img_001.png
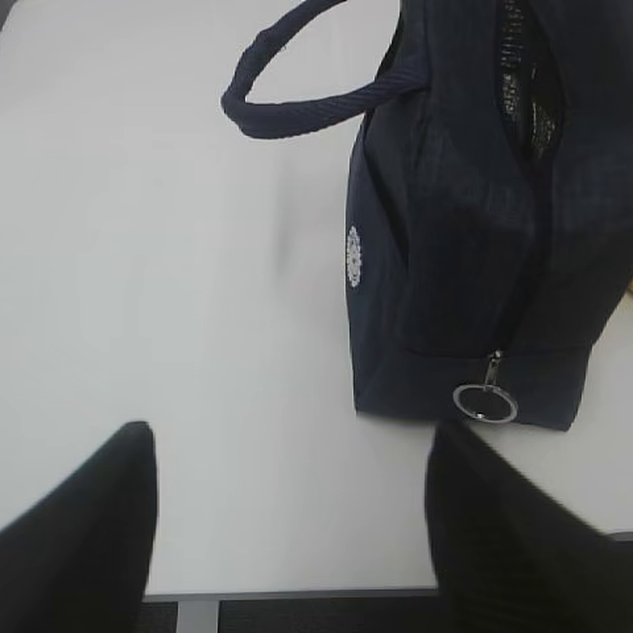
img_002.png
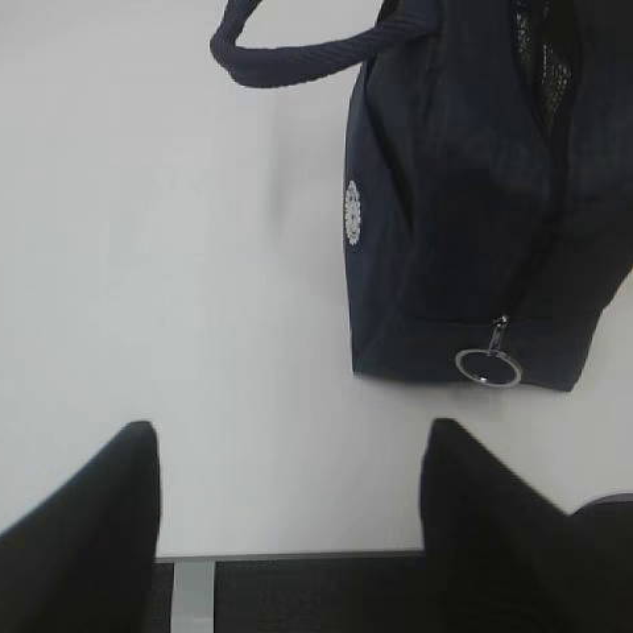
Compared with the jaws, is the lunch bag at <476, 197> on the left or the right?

right

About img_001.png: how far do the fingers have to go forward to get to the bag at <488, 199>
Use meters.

approximately 0.128 m

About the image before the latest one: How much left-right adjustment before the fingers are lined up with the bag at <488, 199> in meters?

0.072 m right

